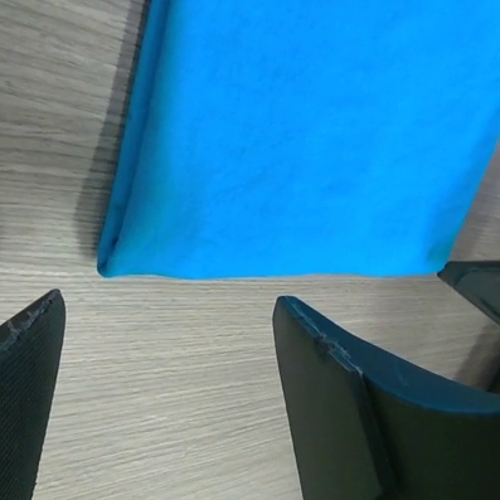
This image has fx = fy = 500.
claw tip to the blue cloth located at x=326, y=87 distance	0.113 metres
